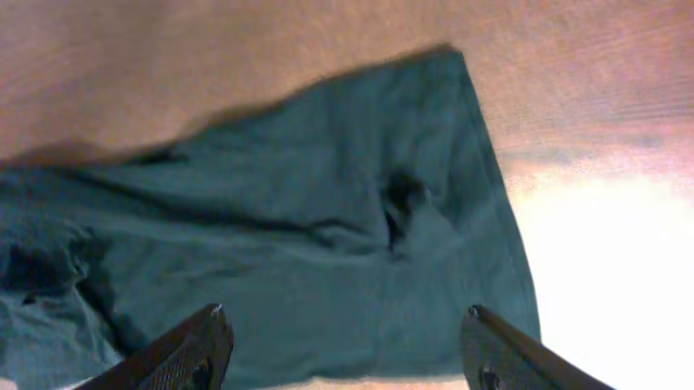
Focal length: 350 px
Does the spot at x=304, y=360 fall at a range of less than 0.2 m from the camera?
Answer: No.
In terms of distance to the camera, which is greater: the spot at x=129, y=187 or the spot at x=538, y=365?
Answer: spot at x=129, y=187
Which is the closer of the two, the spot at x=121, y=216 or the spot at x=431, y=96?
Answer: spot at x=431, y=96
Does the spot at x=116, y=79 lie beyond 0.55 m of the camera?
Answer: No.
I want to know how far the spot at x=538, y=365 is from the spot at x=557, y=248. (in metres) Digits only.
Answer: 0.220
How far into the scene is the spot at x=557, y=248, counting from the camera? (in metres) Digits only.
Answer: 0.246
